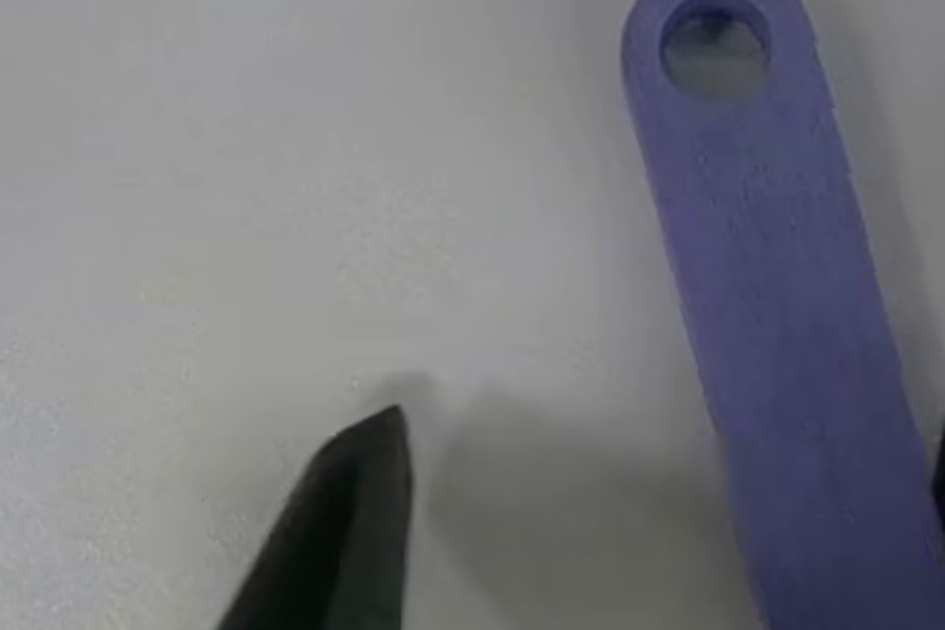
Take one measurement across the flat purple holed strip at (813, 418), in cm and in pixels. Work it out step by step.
Actual size ≈ 1.8 cm
Edge pixels: (723, 442), (907, 395)
Size in the image = √((907 − 723)² + (442 − 395)²) = 190 px
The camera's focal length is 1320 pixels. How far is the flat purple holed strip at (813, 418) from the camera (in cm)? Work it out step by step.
Distance = focal length × actual size ÷ size in the image = 1320 × 1.8 ÷ 190 = 12.5 cm
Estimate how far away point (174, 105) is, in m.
0.14
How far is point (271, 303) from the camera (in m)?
0.14
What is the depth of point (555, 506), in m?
0.14
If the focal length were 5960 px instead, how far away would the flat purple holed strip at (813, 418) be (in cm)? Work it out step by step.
Distance = focal length × actual size ÷ size in the image = 5960 × 1.8 ÷ 190 = 56.5 cm
